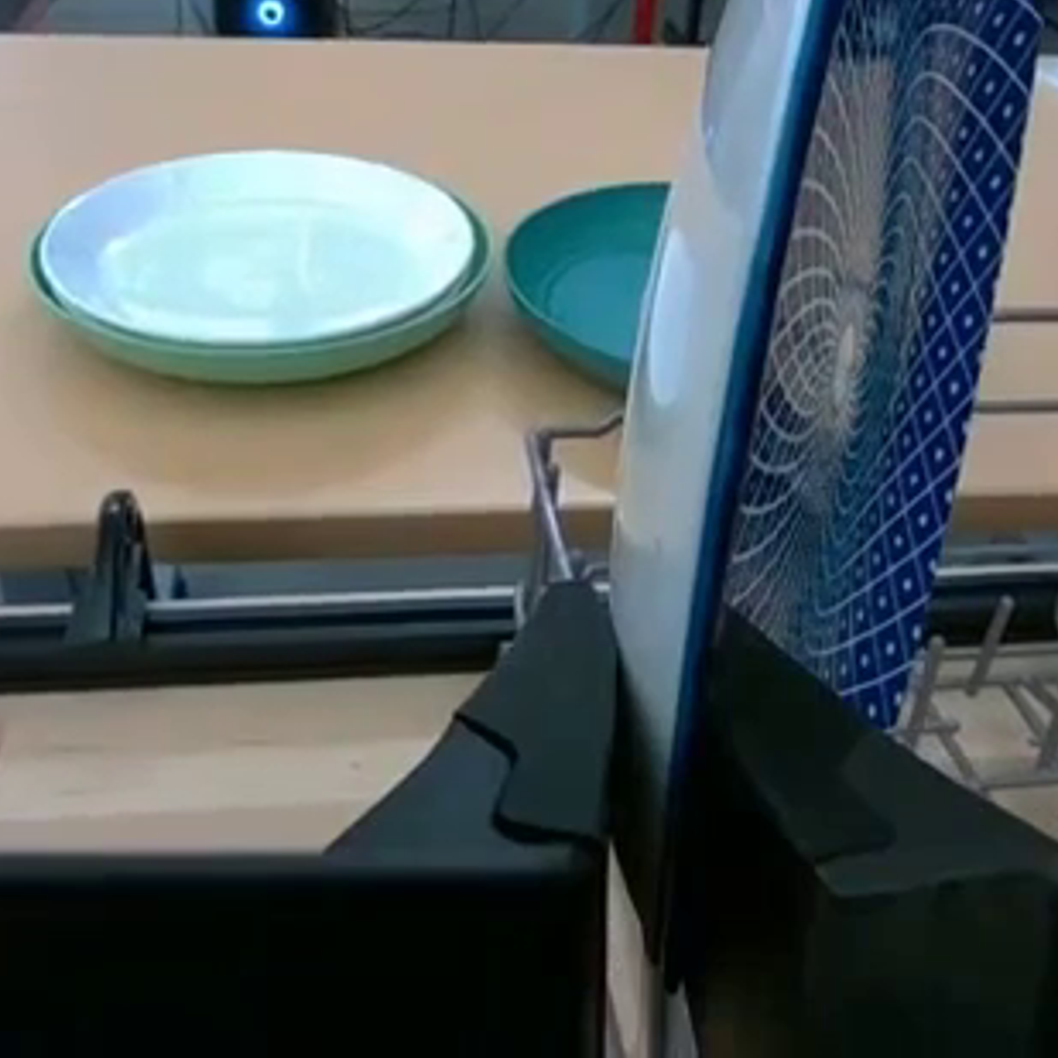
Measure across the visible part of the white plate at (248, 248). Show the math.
Actual span ≈ 22.2 cm
Edges: (39, 248), (470, 248)
Span in pixels = 470 - 39 = 431 px
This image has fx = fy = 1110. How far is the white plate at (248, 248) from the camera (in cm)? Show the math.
Distance from the camera = focal length × actual span / span in pixels = 1110 × 22.2 / 431 = 57.2 cm
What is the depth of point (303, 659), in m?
0.393
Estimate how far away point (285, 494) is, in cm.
47.4
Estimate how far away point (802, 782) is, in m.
0.067
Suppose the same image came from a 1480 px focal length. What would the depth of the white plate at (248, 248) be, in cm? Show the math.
Distance from the camera = focal length × actual span / span in pixels = 1480 × 22.2 / 431 = 76.2 cm
